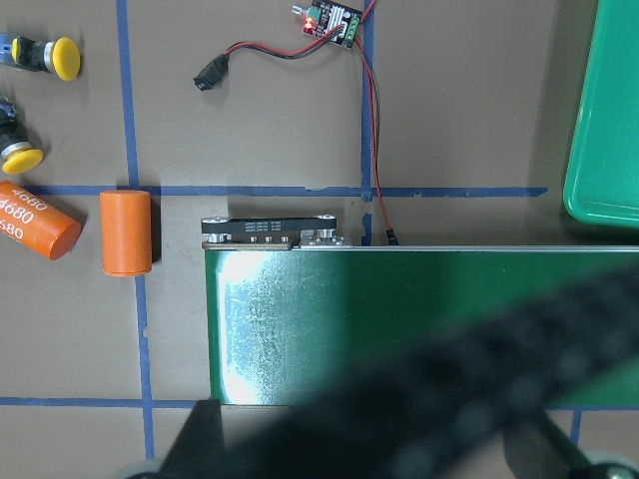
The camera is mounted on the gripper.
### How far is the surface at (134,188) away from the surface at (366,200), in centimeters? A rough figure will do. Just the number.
24

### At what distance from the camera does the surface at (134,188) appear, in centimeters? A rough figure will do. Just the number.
48

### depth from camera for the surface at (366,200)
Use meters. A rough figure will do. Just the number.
0.48

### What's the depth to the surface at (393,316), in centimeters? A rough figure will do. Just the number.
43

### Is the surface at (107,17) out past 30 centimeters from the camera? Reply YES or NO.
YES

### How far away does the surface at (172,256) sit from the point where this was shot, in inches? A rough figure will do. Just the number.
19

